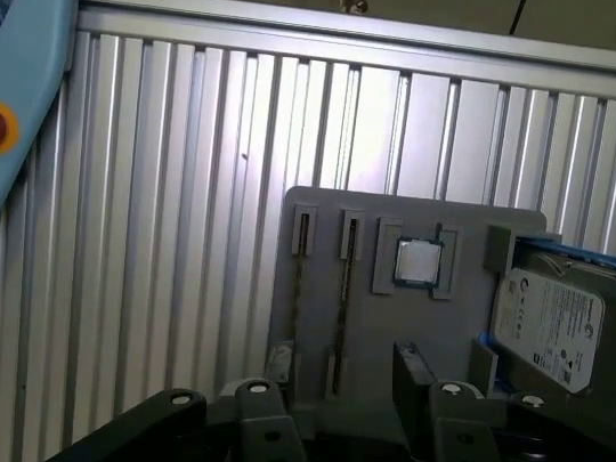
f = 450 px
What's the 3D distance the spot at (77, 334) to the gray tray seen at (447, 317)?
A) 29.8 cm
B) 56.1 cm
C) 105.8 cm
A)

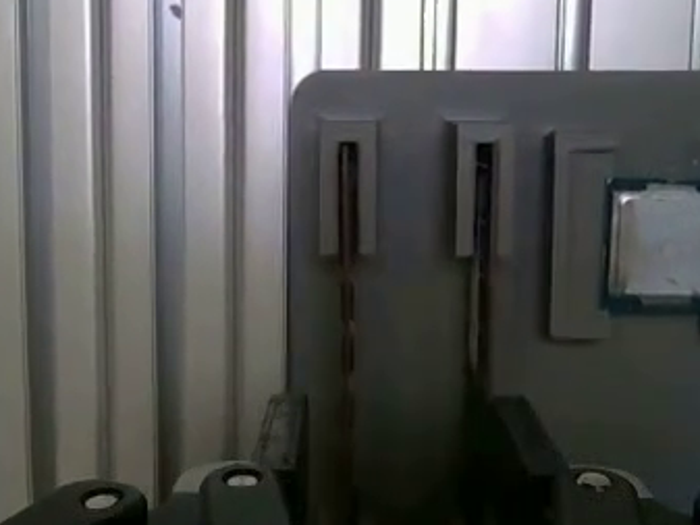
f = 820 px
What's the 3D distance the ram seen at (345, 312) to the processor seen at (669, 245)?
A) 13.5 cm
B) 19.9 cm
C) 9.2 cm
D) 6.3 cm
C)

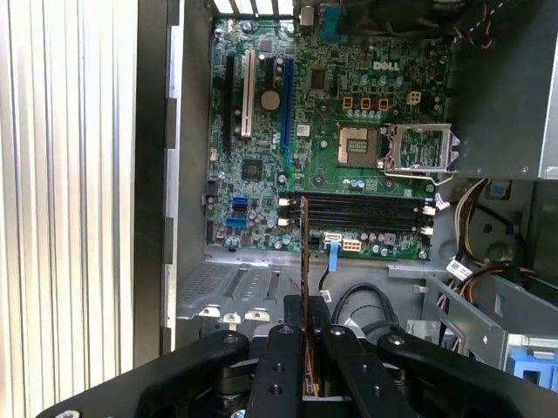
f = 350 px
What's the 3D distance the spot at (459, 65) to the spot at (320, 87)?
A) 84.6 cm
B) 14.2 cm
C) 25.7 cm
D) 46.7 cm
B)

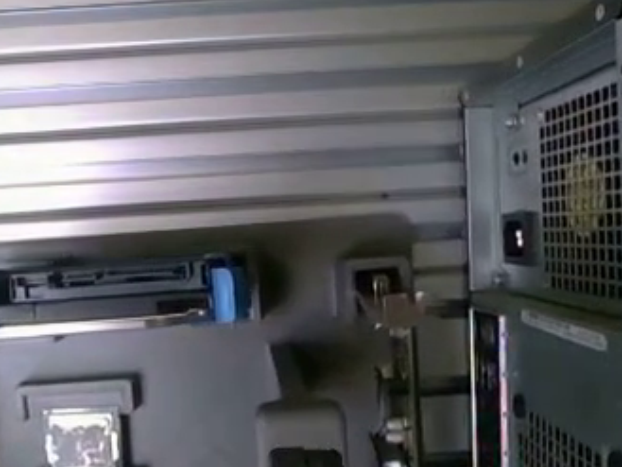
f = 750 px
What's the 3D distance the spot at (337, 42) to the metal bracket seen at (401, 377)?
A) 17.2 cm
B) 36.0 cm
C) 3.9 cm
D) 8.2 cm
A)

